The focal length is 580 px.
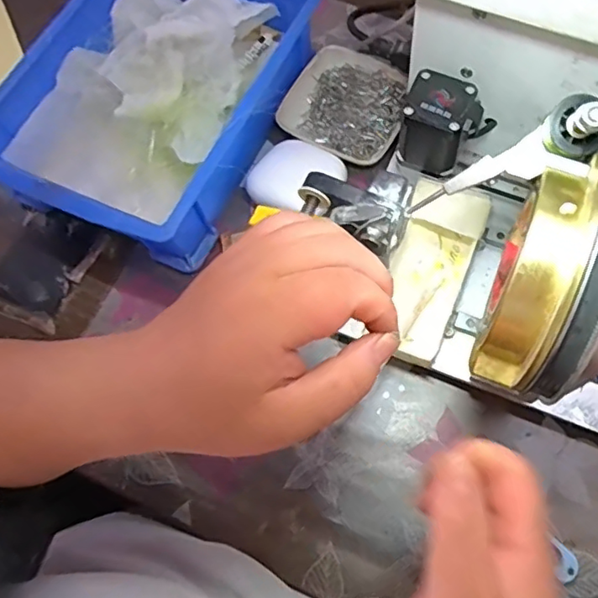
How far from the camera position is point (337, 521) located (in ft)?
1.297

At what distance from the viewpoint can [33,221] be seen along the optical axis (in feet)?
1.635

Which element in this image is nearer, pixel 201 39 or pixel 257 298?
pixel 257 298

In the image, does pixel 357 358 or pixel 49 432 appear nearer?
pixel 357 358

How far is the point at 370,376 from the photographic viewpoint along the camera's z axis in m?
0.242

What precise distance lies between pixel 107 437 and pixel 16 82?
32.4 cm

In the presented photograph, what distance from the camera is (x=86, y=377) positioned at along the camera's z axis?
26.6cm

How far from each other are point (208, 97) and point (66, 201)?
0.439ft

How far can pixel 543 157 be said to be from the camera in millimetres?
277

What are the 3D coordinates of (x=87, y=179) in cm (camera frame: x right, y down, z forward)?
(-17.0, -9.9, 49.7)

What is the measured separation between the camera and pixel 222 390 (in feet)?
0.741

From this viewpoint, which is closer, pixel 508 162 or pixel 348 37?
pixel 508 162

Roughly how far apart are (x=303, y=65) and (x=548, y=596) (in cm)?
42.5

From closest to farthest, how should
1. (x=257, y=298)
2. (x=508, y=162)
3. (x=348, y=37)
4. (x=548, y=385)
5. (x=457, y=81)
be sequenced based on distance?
(x=257, y=298)
(x=548, y=385)
(x=508, y=162)
(x=457, y=81)
(x=348, y=37)

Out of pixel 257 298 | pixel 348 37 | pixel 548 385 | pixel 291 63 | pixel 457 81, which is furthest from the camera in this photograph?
pixel 348 37

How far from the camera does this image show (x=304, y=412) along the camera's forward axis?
0.774 feet

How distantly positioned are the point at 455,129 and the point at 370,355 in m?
0.188

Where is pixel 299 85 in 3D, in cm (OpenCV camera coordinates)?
(0.2, -18.4, 49.2)

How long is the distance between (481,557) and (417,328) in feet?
0.645

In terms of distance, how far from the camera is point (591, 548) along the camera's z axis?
36.7 cm

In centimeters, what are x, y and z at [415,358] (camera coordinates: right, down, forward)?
(8.1, 4.0, 39.3)

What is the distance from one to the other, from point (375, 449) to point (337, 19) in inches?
15.92

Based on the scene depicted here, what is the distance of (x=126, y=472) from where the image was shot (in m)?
0.423
